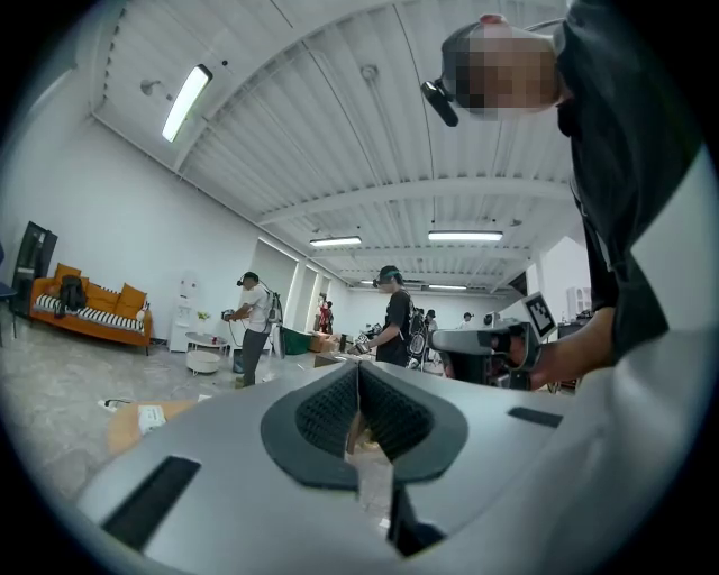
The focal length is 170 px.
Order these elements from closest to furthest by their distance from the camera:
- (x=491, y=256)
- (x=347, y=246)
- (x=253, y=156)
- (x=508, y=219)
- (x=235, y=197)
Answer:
(x=253, y=156), (x=508, y=219), (x=235, y=197), (x=491, y=256), (x=347, y=246)

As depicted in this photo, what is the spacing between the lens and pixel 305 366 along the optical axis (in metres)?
3.21

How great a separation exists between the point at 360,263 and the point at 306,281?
1.82 metres

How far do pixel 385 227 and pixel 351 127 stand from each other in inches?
78.59

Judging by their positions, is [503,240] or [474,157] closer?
[474,157]

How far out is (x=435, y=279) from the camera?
4.97 m

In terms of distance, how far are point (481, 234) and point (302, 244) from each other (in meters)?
4.19

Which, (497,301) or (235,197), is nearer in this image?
(235,197)

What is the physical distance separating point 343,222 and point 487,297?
4815 mm

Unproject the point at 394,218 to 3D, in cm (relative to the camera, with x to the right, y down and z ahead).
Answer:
(66.0, -114.8, 286.9)

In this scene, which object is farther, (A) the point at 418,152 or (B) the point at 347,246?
(B) the point at 347,246

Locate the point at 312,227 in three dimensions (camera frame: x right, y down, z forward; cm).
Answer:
(-100.0, -123.3, 359.9)

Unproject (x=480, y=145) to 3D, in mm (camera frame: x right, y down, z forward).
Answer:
(1292, -1453, 1252)

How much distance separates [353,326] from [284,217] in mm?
3715

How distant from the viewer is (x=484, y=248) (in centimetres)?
316.6

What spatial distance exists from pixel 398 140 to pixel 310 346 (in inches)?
197.95

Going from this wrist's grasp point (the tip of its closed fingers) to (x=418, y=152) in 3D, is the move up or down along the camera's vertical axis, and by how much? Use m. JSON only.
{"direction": "up", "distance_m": 1.511}

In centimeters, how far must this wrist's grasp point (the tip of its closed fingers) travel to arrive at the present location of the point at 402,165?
227.9

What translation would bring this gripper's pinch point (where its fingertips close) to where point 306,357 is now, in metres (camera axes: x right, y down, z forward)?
(-1.296, 1.823, 3.807)

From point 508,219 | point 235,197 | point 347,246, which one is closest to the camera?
point 508,219

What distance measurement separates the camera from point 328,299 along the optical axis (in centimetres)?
553.7

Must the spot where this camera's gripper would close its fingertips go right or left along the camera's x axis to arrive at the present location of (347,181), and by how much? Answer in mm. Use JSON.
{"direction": "left", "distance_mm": 150}

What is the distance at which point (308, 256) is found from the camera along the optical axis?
4816 millimetres

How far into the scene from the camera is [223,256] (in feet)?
9.16

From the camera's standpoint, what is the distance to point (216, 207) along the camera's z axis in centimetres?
253.1

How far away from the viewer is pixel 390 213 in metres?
2.72

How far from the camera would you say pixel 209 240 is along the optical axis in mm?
2507
